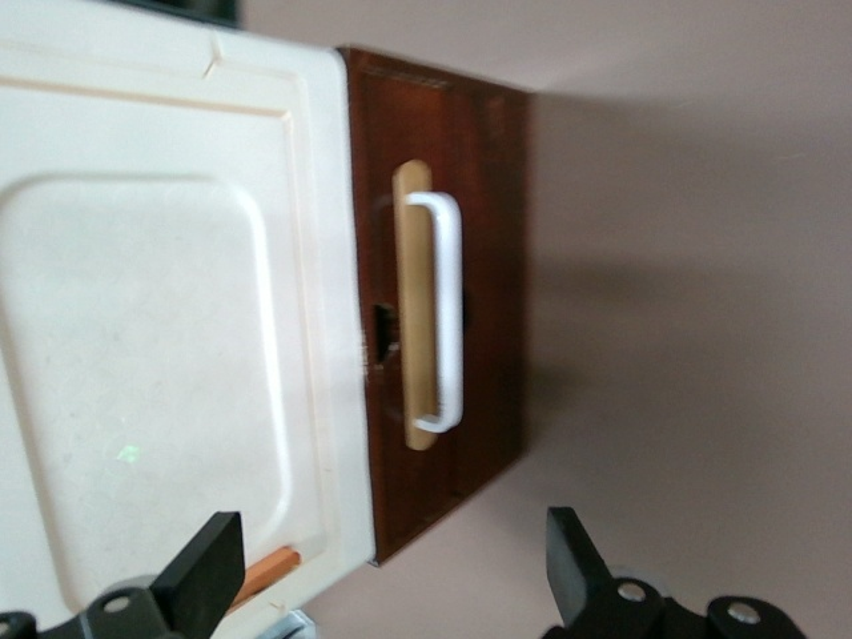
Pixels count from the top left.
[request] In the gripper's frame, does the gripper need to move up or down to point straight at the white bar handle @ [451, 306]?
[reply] Up
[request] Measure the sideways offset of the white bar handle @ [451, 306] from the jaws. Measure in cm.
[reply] Right by 2.8cm
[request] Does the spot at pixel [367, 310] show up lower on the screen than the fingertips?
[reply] No
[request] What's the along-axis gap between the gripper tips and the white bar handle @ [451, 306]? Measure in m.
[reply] 0.191m
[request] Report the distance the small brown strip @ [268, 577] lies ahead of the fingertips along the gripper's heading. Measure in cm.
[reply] 12.0cm
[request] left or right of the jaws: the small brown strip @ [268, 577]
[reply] Left
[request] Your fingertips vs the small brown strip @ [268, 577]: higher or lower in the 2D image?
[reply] Higher
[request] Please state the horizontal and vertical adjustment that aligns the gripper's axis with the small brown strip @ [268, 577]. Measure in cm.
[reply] Left by 8.2cm / down by 11.6cm
